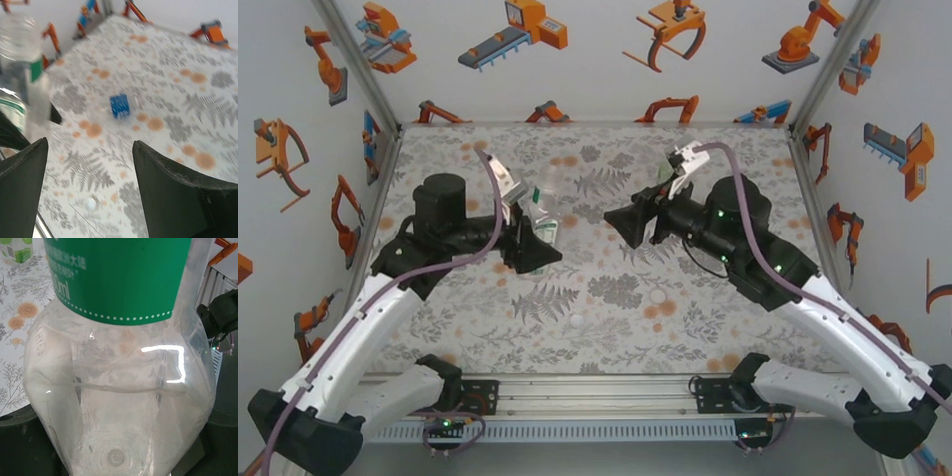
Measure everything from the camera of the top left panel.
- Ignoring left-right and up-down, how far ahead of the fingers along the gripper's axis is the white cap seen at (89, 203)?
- I'd say 6.5 centimeters.
